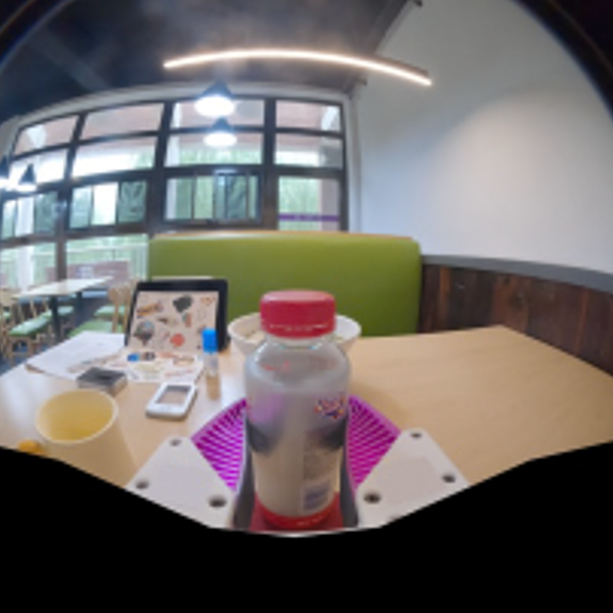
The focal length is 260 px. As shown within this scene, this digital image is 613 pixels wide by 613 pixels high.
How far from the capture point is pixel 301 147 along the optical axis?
9.700 ft

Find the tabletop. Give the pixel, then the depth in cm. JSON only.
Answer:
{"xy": [471, 383], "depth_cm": 35.0}

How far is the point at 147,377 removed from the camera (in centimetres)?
36.8

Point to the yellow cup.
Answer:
(77, 420)

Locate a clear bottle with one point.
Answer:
[295,414]

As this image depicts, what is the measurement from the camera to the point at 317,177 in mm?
3103

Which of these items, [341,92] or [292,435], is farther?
[341,92]

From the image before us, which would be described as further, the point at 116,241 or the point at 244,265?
the point at 116,241

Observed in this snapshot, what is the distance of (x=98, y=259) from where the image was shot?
7.945 ft

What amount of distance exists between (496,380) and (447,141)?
1.529 meters

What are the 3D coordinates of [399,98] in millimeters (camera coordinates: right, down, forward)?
(824, -1766, 1630)

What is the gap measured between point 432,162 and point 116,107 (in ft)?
12.114

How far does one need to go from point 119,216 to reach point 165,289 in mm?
2797

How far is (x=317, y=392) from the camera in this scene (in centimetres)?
9.4

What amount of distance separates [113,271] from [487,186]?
355.3 centimetres

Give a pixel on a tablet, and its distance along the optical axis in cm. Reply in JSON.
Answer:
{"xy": [177, 323], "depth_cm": 53.1}

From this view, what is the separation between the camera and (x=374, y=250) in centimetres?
127.5

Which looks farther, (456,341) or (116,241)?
(116,241)

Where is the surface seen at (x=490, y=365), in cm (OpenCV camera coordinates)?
(35.0, 11.6, 40.4)

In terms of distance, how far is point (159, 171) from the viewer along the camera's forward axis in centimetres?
242.7

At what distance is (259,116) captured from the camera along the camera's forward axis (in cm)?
269.5
